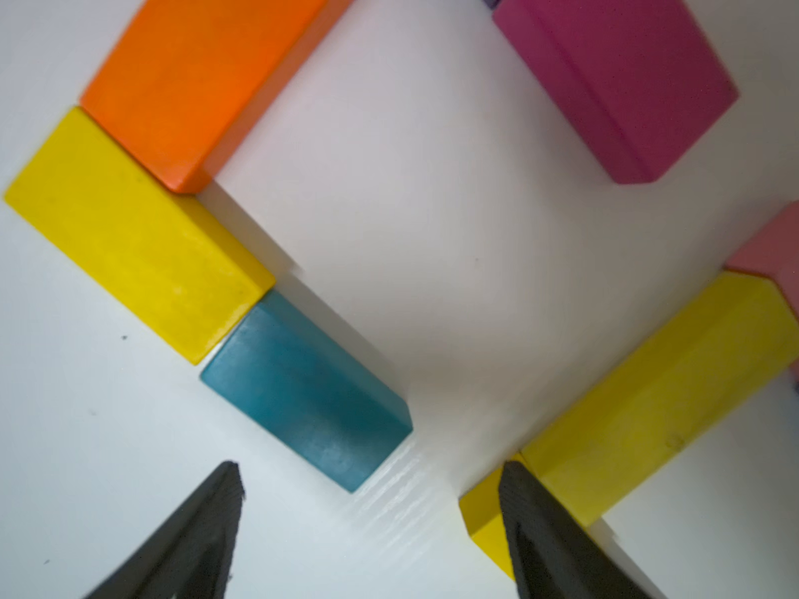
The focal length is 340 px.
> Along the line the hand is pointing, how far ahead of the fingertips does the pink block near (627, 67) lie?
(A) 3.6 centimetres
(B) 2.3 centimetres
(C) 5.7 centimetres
A
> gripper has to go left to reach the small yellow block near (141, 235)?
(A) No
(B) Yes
B
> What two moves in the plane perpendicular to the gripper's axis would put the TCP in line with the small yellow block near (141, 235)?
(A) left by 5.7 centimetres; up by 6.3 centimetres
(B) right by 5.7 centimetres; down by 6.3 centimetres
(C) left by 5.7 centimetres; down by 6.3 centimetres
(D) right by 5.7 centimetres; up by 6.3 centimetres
A
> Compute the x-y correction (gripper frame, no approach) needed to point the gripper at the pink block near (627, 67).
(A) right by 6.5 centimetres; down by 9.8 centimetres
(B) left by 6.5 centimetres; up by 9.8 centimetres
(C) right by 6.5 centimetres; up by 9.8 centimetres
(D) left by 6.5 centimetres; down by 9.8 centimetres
C
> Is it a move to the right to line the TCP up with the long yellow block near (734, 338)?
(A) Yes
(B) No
A
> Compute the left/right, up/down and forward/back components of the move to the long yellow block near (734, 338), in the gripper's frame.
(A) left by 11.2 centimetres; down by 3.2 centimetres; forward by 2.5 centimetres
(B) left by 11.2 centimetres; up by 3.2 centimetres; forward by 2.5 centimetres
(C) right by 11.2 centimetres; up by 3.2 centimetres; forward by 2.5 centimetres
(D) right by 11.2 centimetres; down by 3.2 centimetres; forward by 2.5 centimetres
C
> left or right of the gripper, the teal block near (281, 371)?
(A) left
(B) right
A
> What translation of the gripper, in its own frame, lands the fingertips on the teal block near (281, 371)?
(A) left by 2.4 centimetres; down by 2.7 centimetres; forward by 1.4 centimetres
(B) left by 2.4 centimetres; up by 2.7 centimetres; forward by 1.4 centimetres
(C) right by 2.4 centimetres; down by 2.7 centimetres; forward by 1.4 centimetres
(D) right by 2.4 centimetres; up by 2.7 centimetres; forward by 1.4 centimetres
B
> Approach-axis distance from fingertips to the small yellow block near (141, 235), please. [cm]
2.0 centimetres
